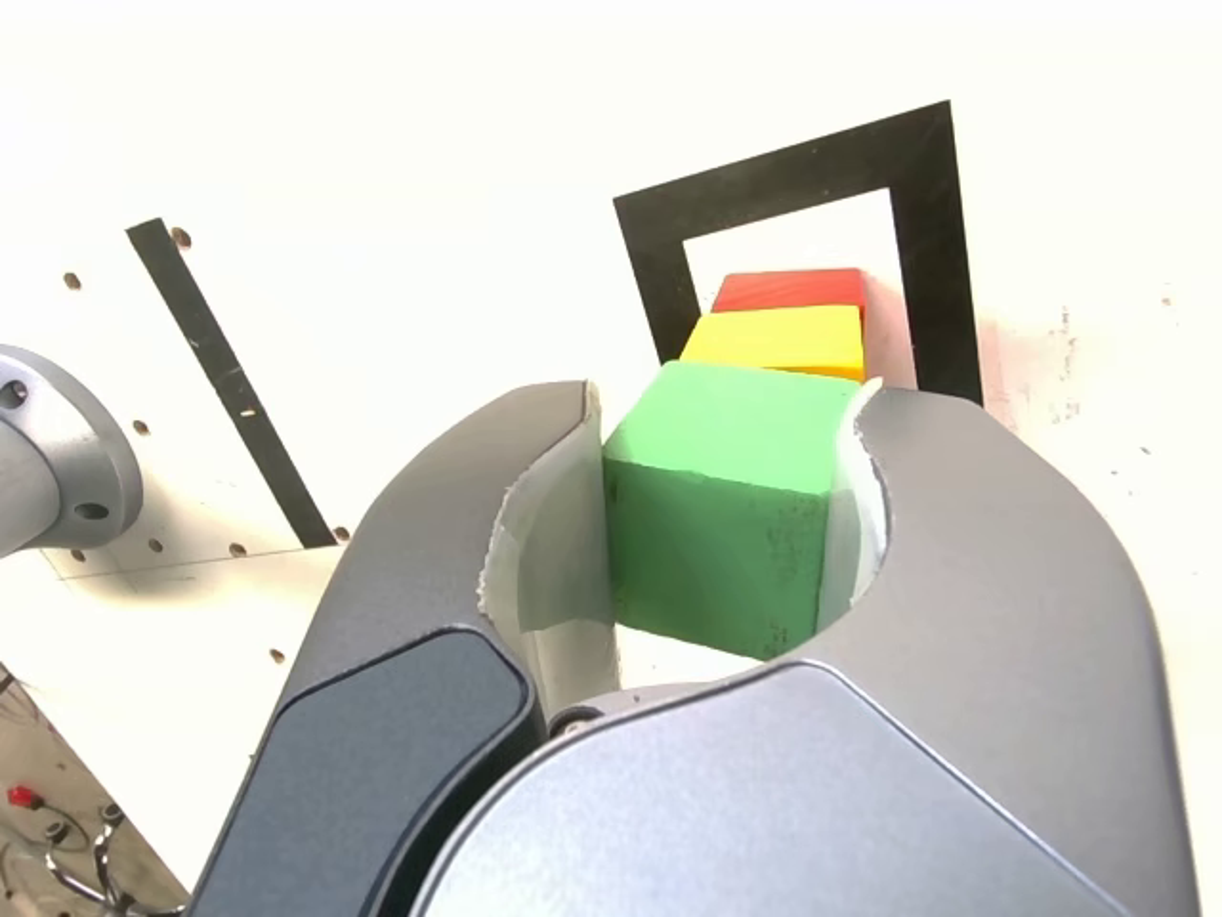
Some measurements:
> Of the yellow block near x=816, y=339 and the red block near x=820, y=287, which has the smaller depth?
Pretty sure it's the yellow block.
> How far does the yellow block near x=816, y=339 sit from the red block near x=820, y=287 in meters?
Somewhere around 0.052 meters.
